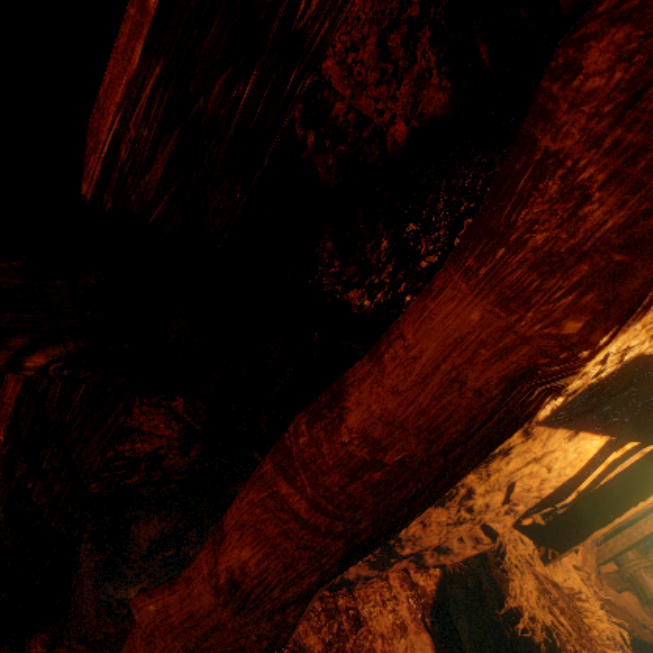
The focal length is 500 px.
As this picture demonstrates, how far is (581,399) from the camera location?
299 centimetres

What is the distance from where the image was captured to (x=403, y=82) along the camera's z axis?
53.6 inches

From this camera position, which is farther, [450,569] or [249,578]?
[450,569]

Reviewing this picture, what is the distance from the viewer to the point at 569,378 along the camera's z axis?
2.87ft

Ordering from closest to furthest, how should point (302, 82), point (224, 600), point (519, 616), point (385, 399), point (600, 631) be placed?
1. point (302, 82)
2. point (385, 399)
3. point (224, 600)
4. point (600, 631)
5. point (519, 616)

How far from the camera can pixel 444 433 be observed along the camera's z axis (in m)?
0.95

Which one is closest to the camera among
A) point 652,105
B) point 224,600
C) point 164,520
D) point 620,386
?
point 652,105

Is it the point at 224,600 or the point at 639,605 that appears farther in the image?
the point at 639,605

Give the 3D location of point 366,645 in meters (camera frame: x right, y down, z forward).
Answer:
(0.30, 2.48, 3.64)

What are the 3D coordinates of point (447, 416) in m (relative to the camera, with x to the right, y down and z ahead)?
(0.23, 0.17, 0.94)

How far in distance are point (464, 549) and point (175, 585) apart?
134 inches

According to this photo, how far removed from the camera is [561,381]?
89 centimetres

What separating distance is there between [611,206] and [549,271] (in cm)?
12

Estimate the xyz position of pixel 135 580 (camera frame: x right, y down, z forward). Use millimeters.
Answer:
(-1118, 1489, 2740)

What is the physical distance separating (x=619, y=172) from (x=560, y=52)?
20 centimetres

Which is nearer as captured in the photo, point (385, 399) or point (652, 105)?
point (652, 105)

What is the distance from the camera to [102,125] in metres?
0.85

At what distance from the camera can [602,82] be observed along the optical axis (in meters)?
0.77

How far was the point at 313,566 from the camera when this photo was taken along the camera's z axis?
1.18 metres

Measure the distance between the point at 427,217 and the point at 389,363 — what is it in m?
0.64

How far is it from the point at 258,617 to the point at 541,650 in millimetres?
3745

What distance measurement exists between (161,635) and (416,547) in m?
2.74

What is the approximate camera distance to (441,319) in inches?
36.7
